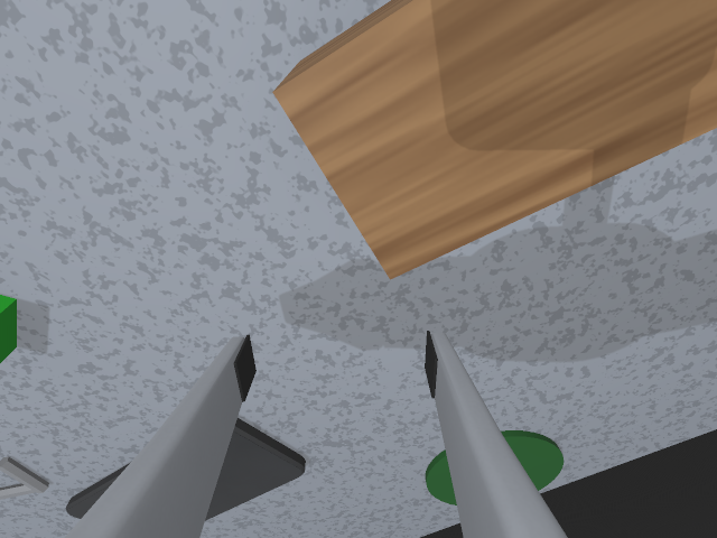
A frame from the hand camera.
(1) please estimate depth for the block near column 495, row 109
Reply in plain English.
Solution: About 0.065 meters from the camera.
(2) Depth-wise, the point at column 621, row 177 or the point at column 25, row 80: which comes first? Reply in plain English.
Solution: That would be the point at column 25, row 80.
(3) Depth order question: does the point at column 635, row 462 come after the point at column 254, row 94 going away from the camera? Return a boolean.
Solution: true
(4) How far does the point at column 271, row 235 lie from the point of view of this shot? Reply in plain English.
Solution: 0.141 meters.
(5) Are the camera and the point at column 150, row 20 separated by more than 0.2 meters? Return a boolean.
Solution: false
(6) Report the depth value at the point at column 78, row 492. Reply in plain English.
Solution: That's 0.240 meters.
(7) Please compute the straight-line distance between the block near column 495, row 109 and the point at column 25, row 80. Reply in plain English.
Solution: About 0.133 meters.
